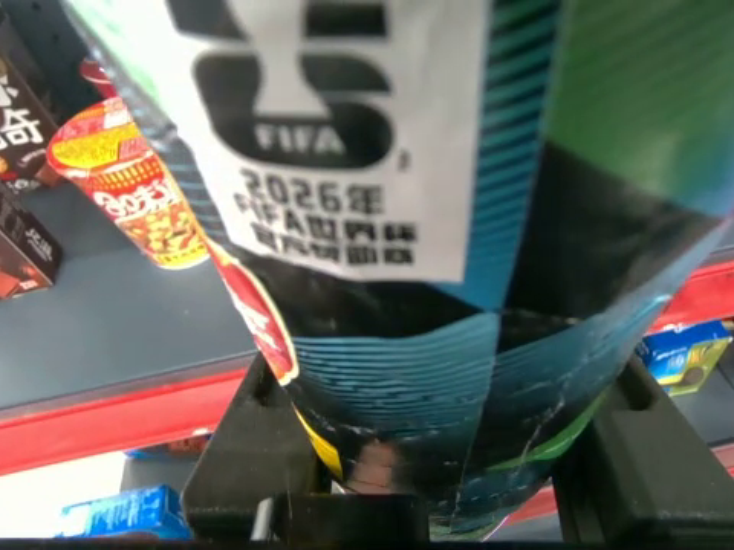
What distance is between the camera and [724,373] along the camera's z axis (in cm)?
66.7

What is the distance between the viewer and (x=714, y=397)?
2.134 feet

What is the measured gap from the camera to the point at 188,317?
0.35 m

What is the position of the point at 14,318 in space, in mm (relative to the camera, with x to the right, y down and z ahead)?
(-255, 32, 378)

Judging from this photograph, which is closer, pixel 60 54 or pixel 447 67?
pixel 447 67

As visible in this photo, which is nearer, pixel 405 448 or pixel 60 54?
pixel 405 448

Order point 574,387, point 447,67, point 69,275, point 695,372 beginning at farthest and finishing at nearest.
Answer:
point 695,372
point 69,275
point 574,387
point 447,67

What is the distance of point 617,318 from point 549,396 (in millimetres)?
14

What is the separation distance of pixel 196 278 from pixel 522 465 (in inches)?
13.23

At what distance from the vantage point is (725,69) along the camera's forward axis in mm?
32

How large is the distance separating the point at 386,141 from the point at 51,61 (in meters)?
0.52

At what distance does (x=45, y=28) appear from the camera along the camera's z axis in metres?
0.42

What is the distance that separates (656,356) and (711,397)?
161 mm

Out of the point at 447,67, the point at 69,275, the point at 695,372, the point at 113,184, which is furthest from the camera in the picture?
the point at 695,372

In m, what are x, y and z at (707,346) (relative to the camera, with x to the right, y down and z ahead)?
(0.404, 0.084, 0.576)

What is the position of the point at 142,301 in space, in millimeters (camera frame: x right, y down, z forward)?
(-159, 19, 369)

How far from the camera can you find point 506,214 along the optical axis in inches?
1.51

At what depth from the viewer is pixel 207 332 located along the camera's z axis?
0.34m

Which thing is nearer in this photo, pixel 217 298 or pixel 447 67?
pixel 447 67

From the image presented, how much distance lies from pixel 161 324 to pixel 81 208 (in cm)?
17.3

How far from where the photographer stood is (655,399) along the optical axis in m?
0.08

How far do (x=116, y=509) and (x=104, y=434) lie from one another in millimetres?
326

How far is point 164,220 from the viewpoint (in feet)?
1.12
